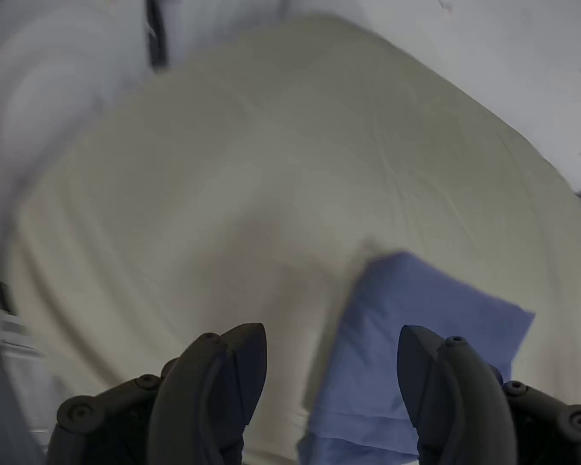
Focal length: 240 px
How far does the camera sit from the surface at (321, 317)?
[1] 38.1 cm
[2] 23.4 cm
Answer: 2
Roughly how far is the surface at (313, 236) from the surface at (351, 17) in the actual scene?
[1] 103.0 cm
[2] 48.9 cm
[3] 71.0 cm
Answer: 1
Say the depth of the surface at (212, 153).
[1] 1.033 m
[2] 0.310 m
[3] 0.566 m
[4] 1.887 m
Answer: 2
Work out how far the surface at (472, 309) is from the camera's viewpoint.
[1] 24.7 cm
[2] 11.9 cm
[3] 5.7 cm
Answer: 1
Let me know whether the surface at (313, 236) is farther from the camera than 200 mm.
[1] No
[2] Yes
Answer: 2
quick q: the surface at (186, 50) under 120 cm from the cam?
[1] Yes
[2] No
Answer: 1
